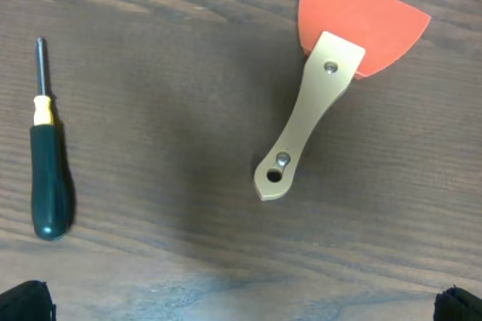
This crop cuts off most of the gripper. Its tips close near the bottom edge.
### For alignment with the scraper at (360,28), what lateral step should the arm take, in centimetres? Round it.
Right 8 centimeters

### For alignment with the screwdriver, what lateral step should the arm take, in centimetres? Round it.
Left 12 centimeters

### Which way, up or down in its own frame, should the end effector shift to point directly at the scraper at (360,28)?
Up

